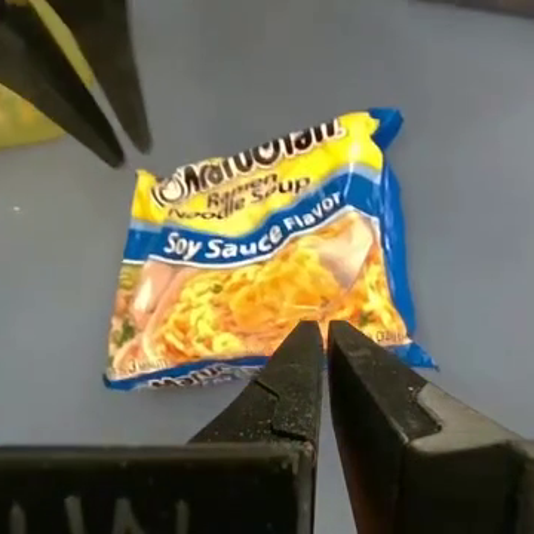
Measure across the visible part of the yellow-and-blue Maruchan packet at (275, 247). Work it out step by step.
Actual size ≈ 12.5 cm
Edges: (122, 259), (404, 238)
Size in pixels = √((404 - 122)² + (259 - 238)²) = 283 px
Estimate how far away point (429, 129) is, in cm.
23.0
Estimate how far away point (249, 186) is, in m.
0.21
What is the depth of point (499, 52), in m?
0.23
